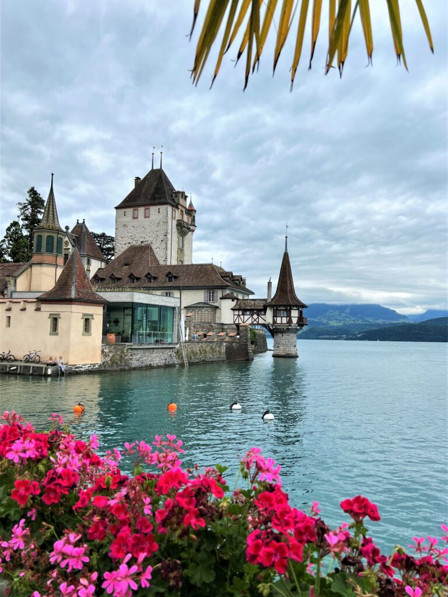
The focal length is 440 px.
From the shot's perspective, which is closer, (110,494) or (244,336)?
(110,494)

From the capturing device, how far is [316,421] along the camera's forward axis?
18484mm

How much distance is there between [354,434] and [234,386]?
12.7 meters

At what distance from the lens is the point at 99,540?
2697 mm

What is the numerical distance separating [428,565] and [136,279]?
189ft

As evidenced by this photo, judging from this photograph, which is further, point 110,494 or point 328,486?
point 328,486

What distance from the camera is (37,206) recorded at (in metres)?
58.0

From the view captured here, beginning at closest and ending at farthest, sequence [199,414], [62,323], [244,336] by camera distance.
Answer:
[199,414] → [62,323] → [244,336]

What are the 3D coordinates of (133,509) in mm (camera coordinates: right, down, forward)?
(-563, 1318, 2777)

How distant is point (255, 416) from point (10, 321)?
2291cm

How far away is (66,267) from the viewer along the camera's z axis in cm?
3306

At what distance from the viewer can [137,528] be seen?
258 cm

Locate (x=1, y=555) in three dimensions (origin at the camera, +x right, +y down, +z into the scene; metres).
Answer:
(-1.55, 1.79, 3.09)

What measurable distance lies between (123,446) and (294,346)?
4925 centimetres

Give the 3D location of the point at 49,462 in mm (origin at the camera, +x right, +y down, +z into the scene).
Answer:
(-1540, 1447, 3930)

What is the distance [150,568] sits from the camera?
237 centimetres

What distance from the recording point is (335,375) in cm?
4244

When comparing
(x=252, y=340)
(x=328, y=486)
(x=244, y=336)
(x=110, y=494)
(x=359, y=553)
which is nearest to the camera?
(x=359, y=553)

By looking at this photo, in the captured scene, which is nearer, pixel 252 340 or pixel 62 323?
pixel 62 323

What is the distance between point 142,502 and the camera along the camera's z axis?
283cm

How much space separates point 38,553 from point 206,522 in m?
1.30

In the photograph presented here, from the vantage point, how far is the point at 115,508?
2.67 m

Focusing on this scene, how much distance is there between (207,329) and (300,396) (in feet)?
95.7
